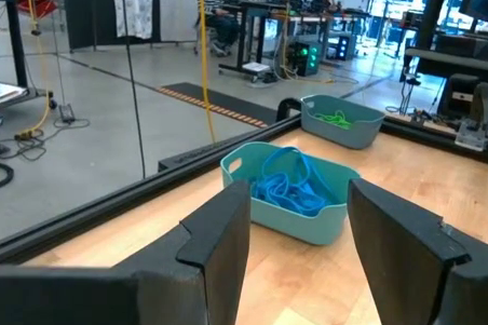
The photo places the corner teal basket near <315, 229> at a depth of 36.3 centimetres.
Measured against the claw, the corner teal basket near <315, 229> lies right.
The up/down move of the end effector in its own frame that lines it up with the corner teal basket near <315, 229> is 15.6 centimetres down.
